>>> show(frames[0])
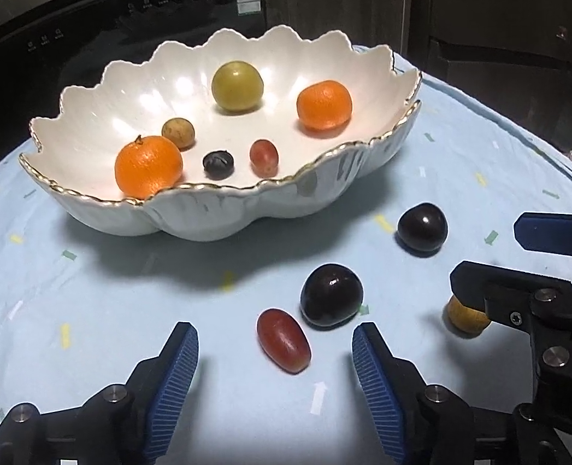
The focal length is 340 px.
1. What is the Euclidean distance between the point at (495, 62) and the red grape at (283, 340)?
Approx. 820 mm.
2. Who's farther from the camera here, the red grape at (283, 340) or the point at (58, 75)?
The point at (58, 75).
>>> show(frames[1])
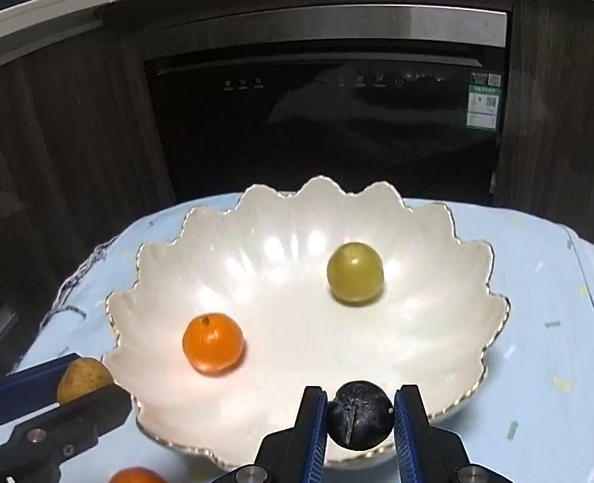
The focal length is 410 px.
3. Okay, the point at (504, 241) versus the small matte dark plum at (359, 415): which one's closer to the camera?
The small matte dark plum at (359, 415).
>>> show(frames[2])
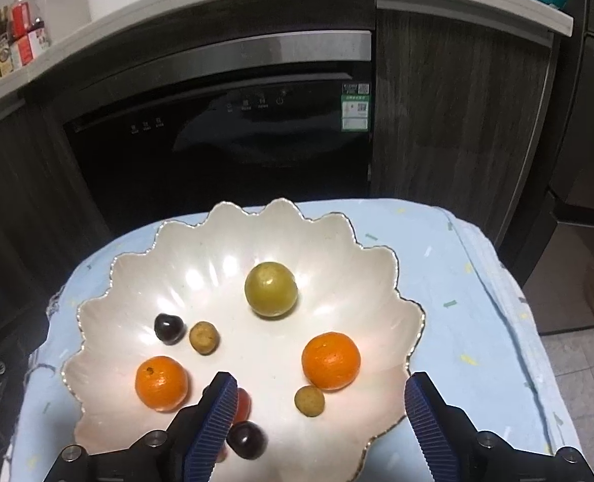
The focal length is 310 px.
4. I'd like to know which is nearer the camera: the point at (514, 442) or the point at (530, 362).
The point at (514, 442).
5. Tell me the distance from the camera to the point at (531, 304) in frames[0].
Approx. 76 mm.
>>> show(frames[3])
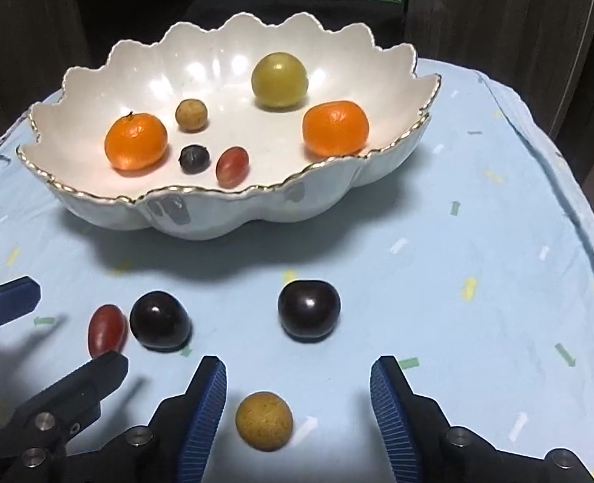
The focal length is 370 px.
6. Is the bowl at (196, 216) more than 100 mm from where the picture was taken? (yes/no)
Yes.
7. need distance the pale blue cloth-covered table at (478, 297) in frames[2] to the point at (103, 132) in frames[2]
Approx. 651 mm.
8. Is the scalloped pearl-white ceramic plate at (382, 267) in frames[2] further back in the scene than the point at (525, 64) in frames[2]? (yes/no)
No.
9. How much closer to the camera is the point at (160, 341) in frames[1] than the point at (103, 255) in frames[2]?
85 mm.
